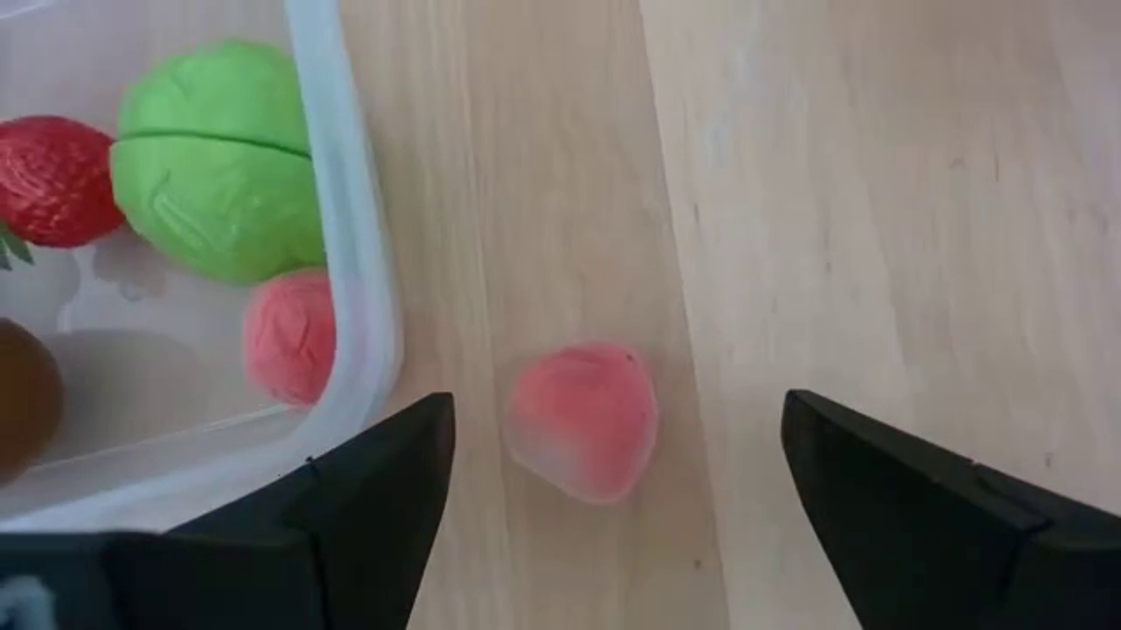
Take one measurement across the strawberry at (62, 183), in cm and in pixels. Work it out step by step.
True size ≈ 3.0 cm
Endpoints: (62, 118), (62, 247)
Apparent size = 247 − 118 = 129 px
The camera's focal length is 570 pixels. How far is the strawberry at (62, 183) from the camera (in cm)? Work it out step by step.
Distance = focal length × true size ÷ apparent size = 570 × 3.0 ÷ 129 = 13.3 cm
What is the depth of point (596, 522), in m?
0.130
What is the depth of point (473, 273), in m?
0.143
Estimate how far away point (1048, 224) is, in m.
0.128
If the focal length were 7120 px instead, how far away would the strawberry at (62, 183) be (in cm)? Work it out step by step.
Distance = focal length × true size ÷ apparent size = 7120 × 3.0 ÷ 129 = 165.6 cm
